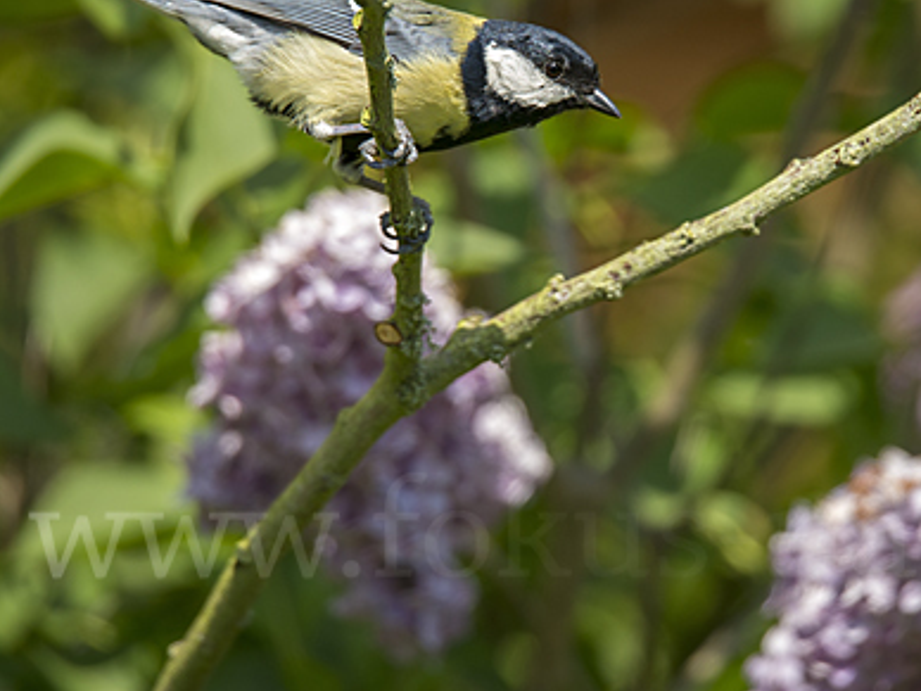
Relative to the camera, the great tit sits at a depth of 49.4 centimetres.
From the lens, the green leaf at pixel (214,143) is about 56.9 centimetres away.
